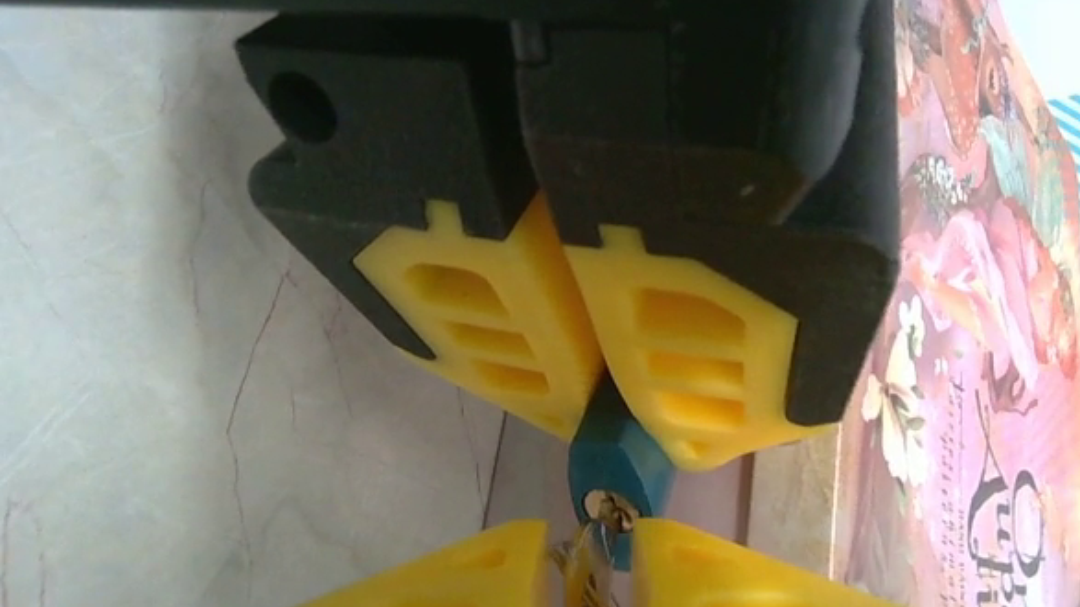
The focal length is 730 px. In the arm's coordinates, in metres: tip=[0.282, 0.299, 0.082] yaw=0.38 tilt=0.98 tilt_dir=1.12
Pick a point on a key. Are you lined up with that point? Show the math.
Key: pixel (589, 584)
Spot straight below the gripper: (333, 505)
Gap right in the picture ≈ 0.004 m
Gap up in the picture ≈ -0.005 m
Picture right, in the arm's axes = (cos(yaw), sin(yaw)) = (cos(0.38), sin(0.38)) = (0.929, 0.371)
Picture up, in the arm's axes = (-sin(yaw), cos(yaw)) = (-0.371, 0.929)
Move = gap right × picture right + gap up × picture up = 0.004 × (0.929, 0.371) + (-0.005) × (-0.371, 0.929) = (0.006, -0.003) m
New position = tip + move = (0.282, 0.299) + (0.006, -0.003) = (0.288, 0.296) m
Distance to move = √(0.006² + (-0.003)²) = 0.007 m
Lined up (within 0.02 m)? 0.007 < 0.02, so yes
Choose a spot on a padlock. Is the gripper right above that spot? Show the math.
Padlock: pixel (609, 468)
Spot straight below the gripper: (333, 505)
Gap right in the picture ≈ 0.003 m
Gap up in the picture ≈ 0.011 m
Picture right, in the arm's axes = (cos(yaw), sin(yaw)) = (cos(0.38), sin(0.38)) = (0.929, 0.371)
Picture up, in the arm's axes = (-sin(yaw), cos(yaw)) = (-0.371, 0.929)
Move = gap right × picture right + gap up × picture up = 0.003 × (0.929, 0.371) + 0.011 × (-0.371, 0.929) = (-0.001, 0.011) m
New position = tip + move = (0.282, 0.299) + (-0.001, 0.011) = (0.281, 0.310) m
Distance to move = √((-0.001)² + 0.011²) = 0.011 m
Lined up (within 0.02 m)? 0.011 < 0.02, so yes
